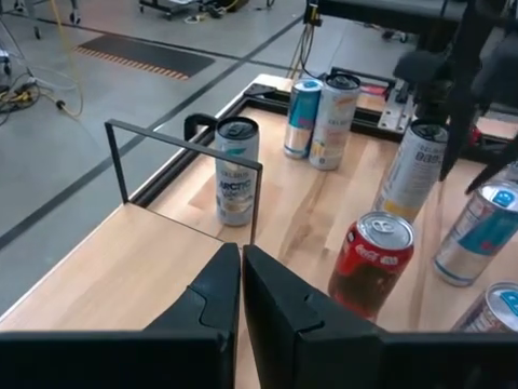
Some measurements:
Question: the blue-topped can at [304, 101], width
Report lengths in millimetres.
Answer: 44 millimetres.

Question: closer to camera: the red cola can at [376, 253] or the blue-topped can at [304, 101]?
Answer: The red cola can.

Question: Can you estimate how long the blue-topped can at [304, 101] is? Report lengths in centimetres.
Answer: 13.9 centimetres.

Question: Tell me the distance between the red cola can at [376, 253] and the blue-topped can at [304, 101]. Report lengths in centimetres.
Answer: 31.6 centimetres.

